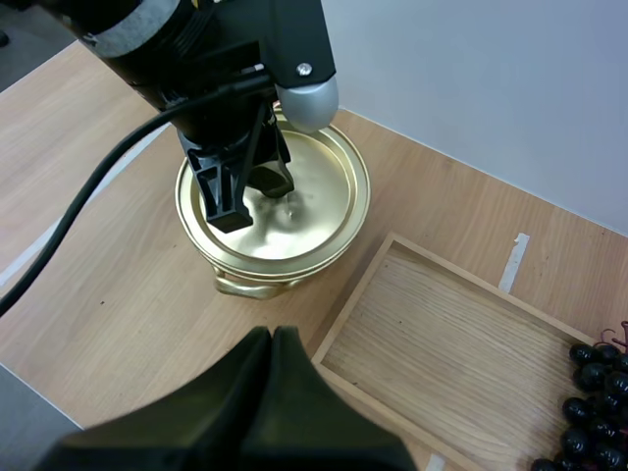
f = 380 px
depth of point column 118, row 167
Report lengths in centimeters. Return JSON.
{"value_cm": 45.1}
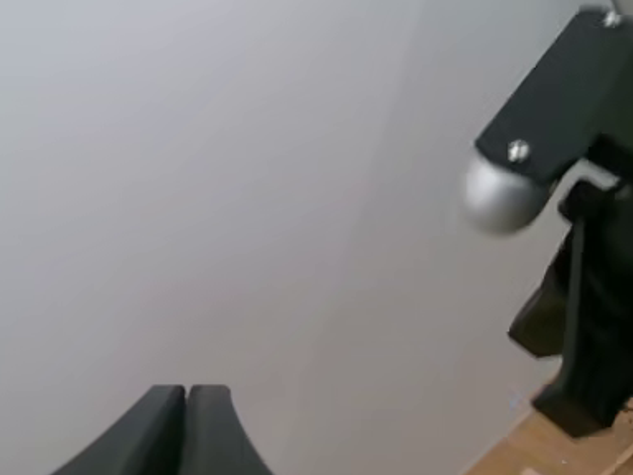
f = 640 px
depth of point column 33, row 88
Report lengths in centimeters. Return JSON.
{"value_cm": 52.6}
